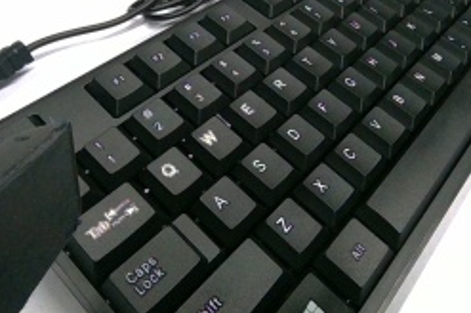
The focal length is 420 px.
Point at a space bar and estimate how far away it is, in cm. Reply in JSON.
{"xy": [389, 214], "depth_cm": 13.6}
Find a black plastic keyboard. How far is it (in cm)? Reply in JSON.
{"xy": [283, 130], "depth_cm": 14.9}
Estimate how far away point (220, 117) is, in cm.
15.3
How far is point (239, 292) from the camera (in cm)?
11.4
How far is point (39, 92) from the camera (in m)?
0.170
